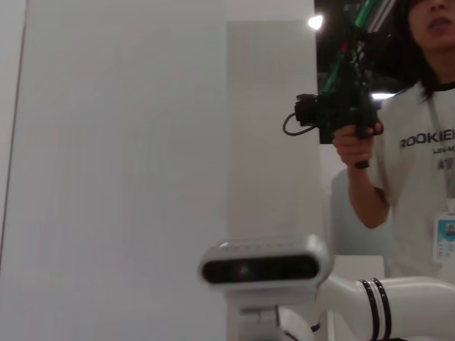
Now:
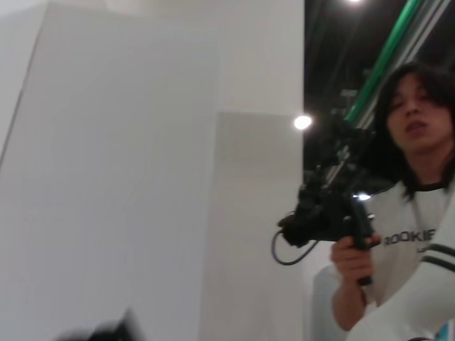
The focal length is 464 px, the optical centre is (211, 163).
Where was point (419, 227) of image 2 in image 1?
[435, 128]
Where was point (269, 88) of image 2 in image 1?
out of view
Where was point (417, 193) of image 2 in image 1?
[435, 93]
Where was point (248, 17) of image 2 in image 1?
out of view
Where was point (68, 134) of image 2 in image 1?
[78, 65]
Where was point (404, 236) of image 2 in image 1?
[421, 138]
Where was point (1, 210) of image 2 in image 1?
[25, 146]
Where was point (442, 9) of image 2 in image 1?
out of view
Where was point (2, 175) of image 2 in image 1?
[20, 112]
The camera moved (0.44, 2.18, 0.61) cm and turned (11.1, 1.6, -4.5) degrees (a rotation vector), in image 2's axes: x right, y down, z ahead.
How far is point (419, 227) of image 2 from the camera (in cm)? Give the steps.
Match in image 1: (435, 128)
Lens distortion: small
With the camera's turn undone = (435, 128) rotated by (-11.1, -1.6, 4.5) degrees = (419, 235)
Shift in y = 235 - 227 = 8 px, too small to triangulate
Depth by eye ~ 107.0 cm
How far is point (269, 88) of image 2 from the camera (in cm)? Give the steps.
Match in image 1: out of view, so can't triangulate
Depth by eye ~ 205.1 cm
